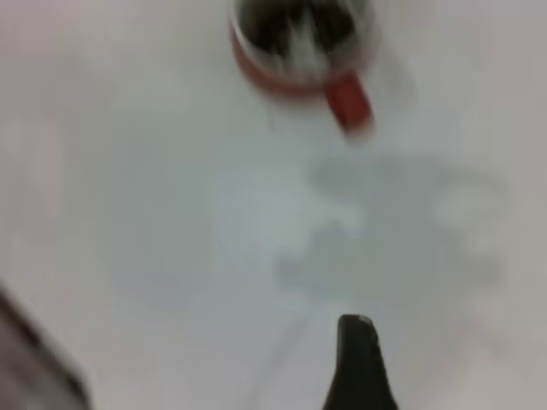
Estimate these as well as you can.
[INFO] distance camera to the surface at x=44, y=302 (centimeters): 40.5
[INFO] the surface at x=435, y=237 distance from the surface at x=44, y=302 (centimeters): 30.0
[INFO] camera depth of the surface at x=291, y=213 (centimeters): 38.7
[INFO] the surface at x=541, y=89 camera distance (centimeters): 37.0
